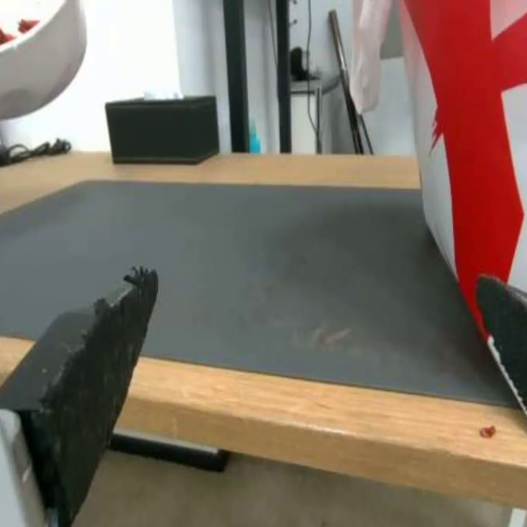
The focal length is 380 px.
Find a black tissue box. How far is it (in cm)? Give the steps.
Location: (162, 129)
Endpoints: (109, 134), (217, 128)
Apparent span = sqrt((217 - 109)^2 + (134 - 128)^2) = 108 px
Real span ≈ 22.8 cm
Depth = focal length * real span / apparent span = 380 * 22.8 / 108 = 80.2 cm
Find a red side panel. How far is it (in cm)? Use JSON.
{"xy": [490, 126], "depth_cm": 20.7}
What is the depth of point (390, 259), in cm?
39.6
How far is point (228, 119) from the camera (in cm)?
112.7
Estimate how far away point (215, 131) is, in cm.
86.9
